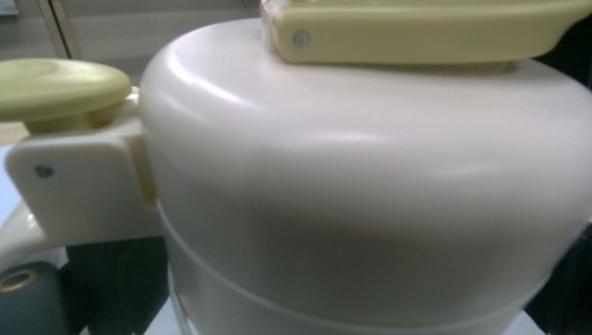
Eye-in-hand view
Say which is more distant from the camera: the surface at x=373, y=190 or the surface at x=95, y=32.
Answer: the surface at x=95, y=32
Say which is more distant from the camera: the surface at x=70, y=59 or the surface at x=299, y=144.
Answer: the surface at x=70, y=59
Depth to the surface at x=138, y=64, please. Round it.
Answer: 126 cm
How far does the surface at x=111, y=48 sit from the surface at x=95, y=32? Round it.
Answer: 7 cm
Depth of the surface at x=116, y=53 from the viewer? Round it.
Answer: 119 cm
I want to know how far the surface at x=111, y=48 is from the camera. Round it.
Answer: 117 cm
